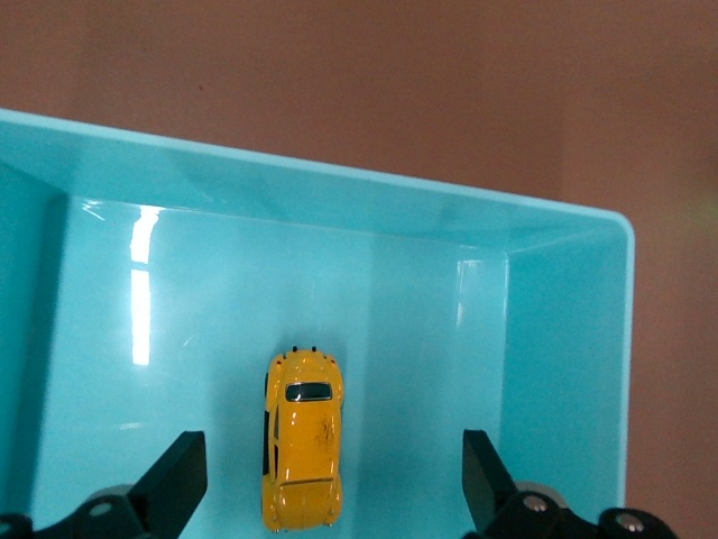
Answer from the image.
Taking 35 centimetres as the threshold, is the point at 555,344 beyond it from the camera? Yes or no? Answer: No.
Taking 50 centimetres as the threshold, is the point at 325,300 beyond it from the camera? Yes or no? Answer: No.
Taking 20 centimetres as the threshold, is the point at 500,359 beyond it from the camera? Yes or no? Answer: Yes.
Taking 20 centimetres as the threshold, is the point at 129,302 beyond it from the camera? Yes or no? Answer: Yes.
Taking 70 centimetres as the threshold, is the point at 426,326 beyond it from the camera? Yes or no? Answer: No.
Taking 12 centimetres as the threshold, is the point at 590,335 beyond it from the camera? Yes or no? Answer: Yes.
